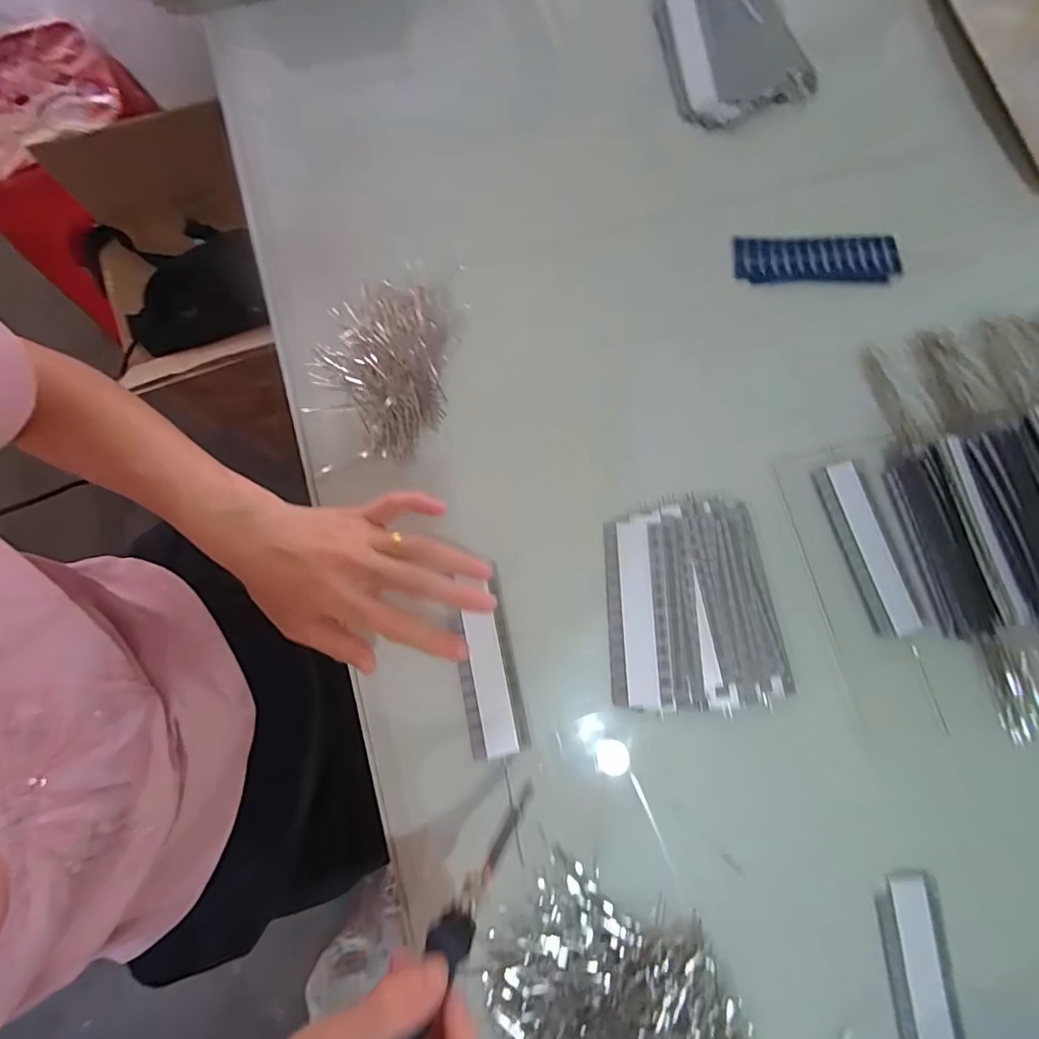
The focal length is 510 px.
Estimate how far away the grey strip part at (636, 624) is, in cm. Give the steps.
Edge pixels: (634, 515), (635, 710)
Actual size ≈ 13.3 cm
Size in pixels = √((635 - 634)² + (710 - 515)²) = 195 px
Distance from the camera = focal length × actual size / size in pixels = 510 × 13.3 / 195 = 34.8 cm
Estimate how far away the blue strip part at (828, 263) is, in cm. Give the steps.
Edge pixels: (732, 261), (901, 259)
Actual size ≈ 13.8 cm
Size in pixels = √((901 - 732)² + (261 - 259)²) = 169 px
Distance from the camera = focal length × actual size / size in pixels = 510 × 13.8 / 169 = 41.6 cm
